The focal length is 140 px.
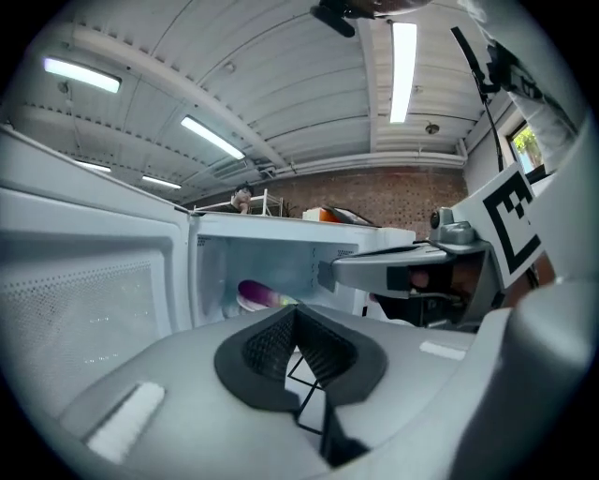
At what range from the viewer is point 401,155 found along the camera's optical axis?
72.27 inches

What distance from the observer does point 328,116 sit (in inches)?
68.21

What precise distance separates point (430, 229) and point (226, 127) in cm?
393.6

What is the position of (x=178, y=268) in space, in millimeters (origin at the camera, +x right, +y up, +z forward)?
(-157, -40, 153)

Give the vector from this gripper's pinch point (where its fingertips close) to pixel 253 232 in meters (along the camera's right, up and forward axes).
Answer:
(-0.075, 0.062, 0.100)

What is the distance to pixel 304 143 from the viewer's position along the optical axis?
2434 millimetres

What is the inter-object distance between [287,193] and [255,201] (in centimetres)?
76.9

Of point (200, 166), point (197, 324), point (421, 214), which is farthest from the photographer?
point (200, 166)

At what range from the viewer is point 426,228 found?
198.7cm

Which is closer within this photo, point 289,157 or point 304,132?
point 304,132

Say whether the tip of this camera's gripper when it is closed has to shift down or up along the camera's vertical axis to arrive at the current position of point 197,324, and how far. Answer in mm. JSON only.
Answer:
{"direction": "down", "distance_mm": 85}

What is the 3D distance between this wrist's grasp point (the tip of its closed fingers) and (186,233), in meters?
0.184

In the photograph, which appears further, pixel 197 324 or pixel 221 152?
pixel 221 152

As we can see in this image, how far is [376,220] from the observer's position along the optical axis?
7.790ft

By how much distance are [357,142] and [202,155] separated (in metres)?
3.309

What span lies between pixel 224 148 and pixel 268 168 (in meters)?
1.071

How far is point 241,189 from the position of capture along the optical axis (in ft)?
4.500

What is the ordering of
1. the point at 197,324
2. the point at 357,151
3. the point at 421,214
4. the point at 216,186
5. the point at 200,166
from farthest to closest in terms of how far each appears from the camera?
1. the point at 216,186
2. the point at 200,166
3. the point at 357,151
4. the point at 421,214
5. the point at 197,324

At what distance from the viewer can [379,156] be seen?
2.002 m

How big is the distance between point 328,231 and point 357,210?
2.578 metres

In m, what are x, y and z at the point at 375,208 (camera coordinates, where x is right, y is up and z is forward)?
(1.438, 0.539, 2.389)

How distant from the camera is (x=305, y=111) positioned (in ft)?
5.433

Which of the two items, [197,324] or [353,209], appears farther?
[353,209]

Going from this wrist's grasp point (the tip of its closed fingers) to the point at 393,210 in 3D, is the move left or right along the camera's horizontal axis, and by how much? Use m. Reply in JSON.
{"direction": "right", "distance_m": 1.722}

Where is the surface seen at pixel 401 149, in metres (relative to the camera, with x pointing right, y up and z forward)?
(2.007, 1.700, 2.102)

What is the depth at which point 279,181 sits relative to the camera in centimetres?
325.5

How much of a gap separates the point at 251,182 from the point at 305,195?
1599 millimetres
